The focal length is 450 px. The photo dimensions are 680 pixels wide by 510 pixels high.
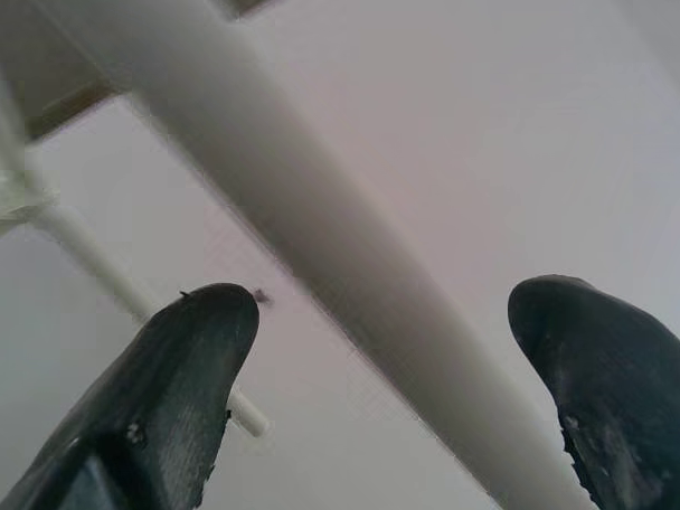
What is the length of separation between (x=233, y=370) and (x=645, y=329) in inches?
2.76

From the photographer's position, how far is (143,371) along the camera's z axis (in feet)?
0.211

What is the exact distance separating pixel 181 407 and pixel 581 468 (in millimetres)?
65

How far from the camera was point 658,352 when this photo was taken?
6.4 cm

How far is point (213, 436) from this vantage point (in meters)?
0.077

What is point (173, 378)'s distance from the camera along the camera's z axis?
0.066 metres

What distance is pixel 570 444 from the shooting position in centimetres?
7.8

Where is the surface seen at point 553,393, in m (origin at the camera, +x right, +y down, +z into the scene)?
(0.040, 0.026, 0.084)

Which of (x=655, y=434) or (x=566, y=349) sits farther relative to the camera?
(x=566, y=349)

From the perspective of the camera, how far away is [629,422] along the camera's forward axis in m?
0.062

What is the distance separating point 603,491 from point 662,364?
0.073ft

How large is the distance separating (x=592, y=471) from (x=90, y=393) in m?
0.076

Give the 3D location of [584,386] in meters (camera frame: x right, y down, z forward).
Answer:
(0.040, 0.021, 0.072)

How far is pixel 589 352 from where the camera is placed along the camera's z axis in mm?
72

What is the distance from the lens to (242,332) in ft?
0.293

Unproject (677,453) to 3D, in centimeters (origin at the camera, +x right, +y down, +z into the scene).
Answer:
(4.2, 2.5, 5.6)

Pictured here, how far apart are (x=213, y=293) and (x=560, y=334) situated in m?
0.065

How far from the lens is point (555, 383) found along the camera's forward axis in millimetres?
82
